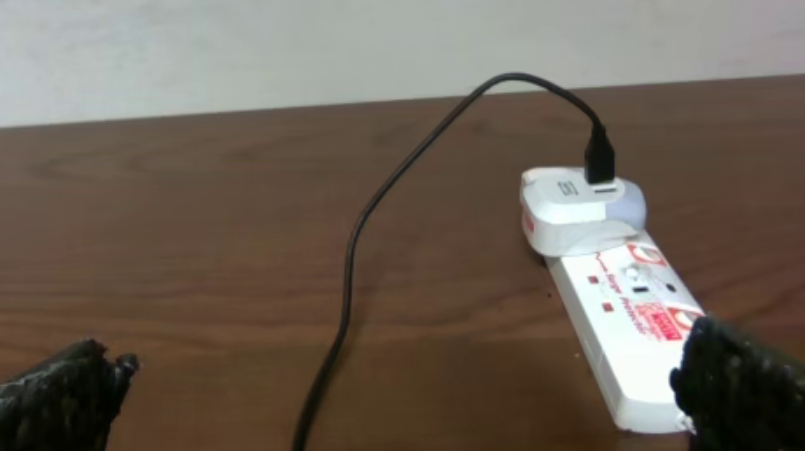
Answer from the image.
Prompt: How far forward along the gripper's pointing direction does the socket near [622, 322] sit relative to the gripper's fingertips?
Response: Looking down the gripper's axis, the fingertips are behind the socket near [622, 322] by 0.167 meters.

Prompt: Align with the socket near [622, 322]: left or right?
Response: For alignment with the socket near [622, 322], the direction of travel is right.

